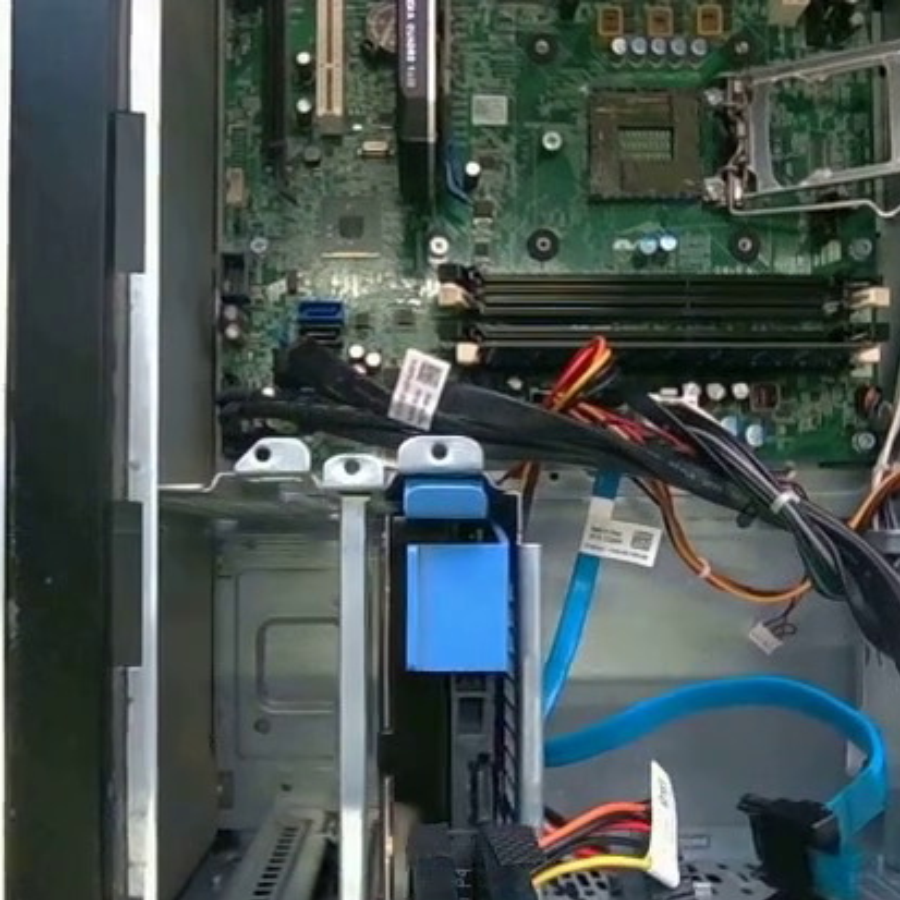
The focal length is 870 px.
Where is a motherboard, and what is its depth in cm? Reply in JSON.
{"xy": [482, 184], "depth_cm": 32.3}
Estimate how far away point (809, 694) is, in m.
0.19
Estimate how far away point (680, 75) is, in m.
0.32
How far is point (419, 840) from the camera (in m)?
0.16
